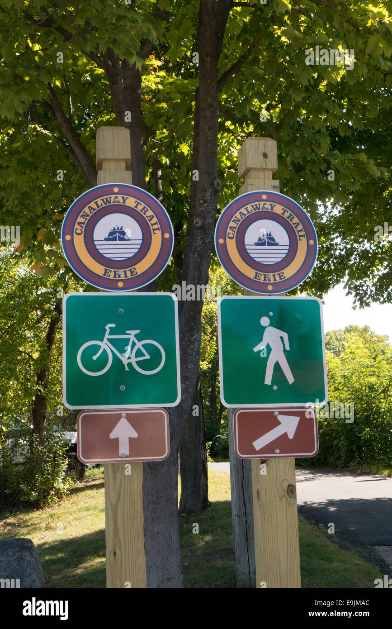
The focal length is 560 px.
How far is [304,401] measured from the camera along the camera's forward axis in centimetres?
304

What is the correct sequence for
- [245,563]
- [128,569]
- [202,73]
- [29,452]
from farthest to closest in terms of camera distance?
[29,452] → [245,563] → [202,73] → [128,569]

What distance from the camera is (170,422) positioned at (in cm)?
507

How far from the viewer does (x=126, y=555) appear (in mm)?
2895

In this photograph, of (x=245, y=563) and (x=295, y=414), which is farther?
(x=245, y=563)

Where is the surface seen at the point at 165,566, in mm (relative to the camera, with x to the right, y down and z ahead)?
(-272, 2261, 5027)

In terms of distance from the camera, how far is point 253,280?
316cm

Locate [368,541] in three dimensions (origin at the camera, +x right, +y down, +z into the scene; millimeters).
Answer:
(2684, 3524, 8695)

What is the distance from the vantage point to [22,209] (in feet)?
22.2

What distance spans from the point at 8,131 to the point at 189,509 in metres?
7.27

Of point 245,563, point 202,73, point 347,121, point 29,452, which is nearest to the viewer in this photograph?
point 202,73

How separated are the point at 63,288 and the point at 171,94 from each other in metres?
6.24

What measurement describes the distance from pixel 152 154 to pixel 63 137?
1372 mm

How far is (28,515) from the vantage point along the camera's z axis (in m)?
12.6

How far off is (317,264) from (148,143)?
7599 millimetres

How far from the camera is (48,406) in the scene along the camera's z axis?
1438 centimetres

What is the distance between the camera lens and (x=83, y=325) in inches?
115

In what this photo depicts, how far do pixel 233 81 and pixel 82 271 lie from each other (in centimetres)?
507

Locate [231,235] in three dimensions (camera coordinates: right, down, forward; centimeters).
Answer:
(20, -44, 315)

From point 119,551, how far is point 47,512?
10783 mm

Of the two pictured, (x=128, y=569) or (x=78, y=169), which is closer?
(x=128, y=569)

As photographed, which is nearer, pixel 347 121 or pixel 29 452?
pixel 347 121

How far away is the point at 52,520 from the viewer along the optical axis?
11.8 m
